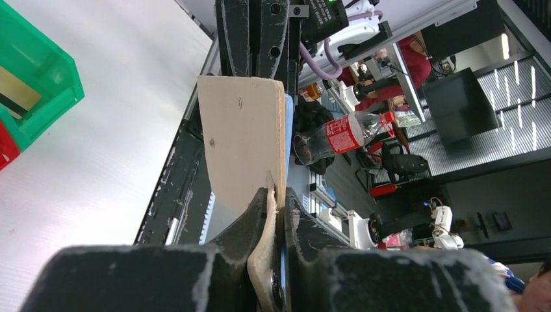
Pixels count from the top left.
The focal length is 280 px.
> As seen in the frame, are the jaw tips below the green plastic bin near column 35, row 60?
Yes.
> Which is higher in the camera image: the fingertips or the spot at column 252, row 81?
The spot at column 252, row 81 is higher in the camera image.
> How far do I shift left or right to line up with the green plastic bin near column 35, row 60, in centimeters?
My estimate is 32.0 centimeters to the left.
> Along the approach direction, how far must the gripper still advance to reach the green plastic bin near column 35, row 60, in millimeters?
255 millimeters ahead.
